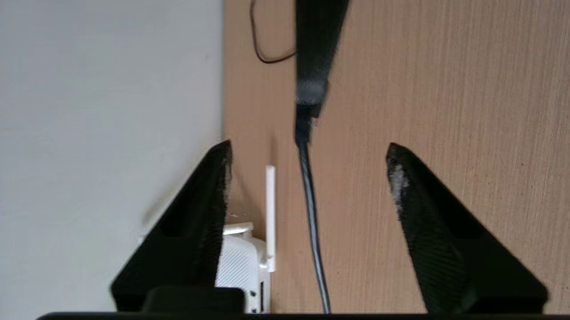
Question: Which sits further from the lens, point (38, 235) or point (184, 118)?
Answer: point (184, 118)

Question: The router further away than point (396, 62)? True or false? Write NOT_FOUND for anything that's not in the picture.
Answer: true

